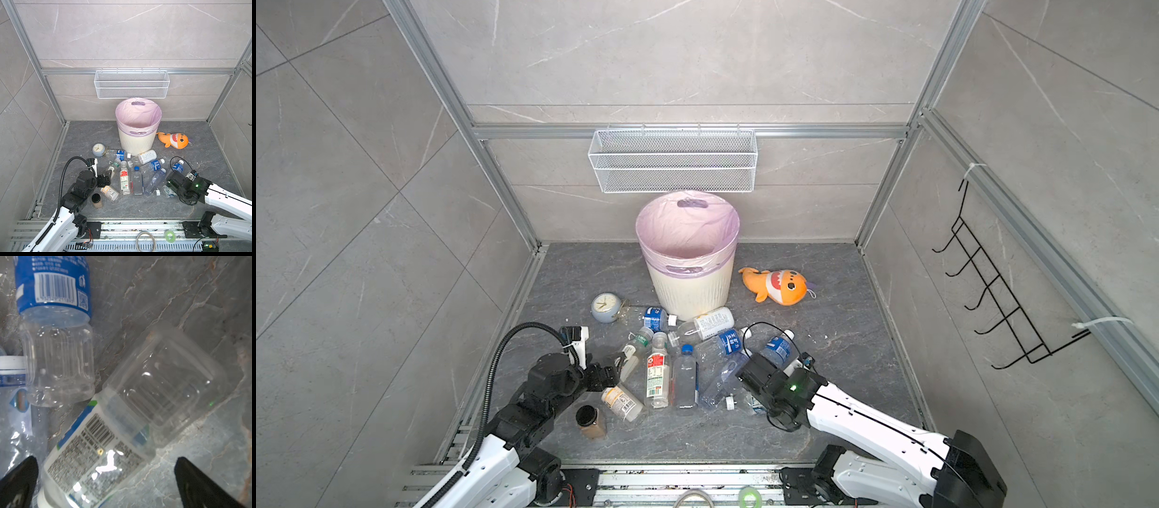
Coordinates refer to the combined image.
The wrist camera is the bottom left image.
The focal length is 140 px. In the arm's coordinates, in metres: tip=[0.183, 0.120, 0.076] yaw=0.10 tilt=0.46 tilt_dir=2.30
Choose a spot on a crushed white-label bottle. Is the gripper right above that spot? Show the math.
Crushed white-label bottle: pixel (111, 441)
Going straight down, the gripper lands at: (107, 457)
Offset right in the picture ≈ 0.003 m
Offset up in the picture ≈ 0.012 m
Picture right, in the arm's axes = (cos(yaw), sin(yaw)) = (cos(0.10), sin(0.10)) = (0.995, 0.100)
Picture up, in the arm's axes = (-sin(yaw), cos(yaw)) = (-0.100, 0.995)
Move = offset right * picture right + offset up * picture up = 0.003 * (0.995, 0.100) + 0.012 * (-0.100, 0.995) = (0.002, 0.012) m
New position = tip + move = (0.183, 0.120) + (0.002, 0.012) = (0.185, 0.132) m
Length of the move = sqrt(0.002^2 + 0.012^2) = 0.012 m
Lined up (within 0.02 m)? 0.012 < 0.02, so yes
